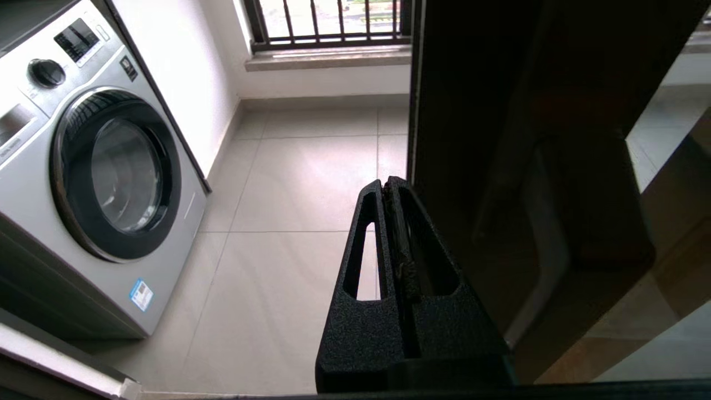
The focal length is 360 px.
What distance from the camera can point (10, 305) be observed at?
3.318ft

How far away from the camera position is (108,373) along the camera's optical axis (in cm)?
102.8

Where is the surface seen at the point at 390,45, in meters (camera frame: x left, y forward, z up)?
(-0.191, 2.057, 0.890)

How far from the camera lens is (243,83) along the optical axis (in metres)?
2.153

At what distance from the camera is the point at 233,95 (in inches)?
84.38

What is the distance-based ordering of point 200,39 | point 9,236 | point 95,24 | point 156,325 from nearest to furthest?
point 9,236
point 95,24
point 156,325
point 200,39

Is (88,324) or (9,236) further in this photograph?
(88,324)

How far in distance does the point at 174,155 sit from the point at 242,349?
2.493 ft

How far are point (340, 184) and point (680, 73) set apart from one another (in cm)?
191.7

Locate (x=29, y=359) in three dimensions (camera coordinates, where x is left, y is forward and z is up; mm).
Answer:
(731, 788, -358)

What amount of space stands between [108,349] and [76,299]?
1.117 feet

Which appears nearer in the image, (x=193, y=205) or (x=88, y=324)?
(x=88, y=324)

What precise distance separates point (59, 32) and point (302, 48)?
136.0cm

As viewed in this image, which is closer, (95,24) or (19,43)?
(19,43)

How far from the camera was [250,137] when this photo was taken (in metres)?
2.069

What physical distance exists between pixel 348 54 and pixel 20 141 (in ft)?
5.107

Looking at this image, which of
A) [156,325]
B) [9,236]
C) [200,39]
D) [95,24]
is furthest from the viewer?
[200,39]

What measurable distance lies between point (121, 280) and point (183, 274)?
375mm

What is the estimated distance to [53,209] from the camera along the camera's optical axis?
866mm

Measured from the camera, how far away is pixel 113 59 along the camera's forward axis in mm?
1101

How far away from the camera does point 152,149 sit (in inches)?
49.79

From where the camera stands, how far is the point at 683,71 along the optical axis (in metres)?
1.882

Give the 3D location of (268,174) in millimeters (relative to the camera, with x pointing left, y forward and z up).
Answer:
(453, 1826, 132)
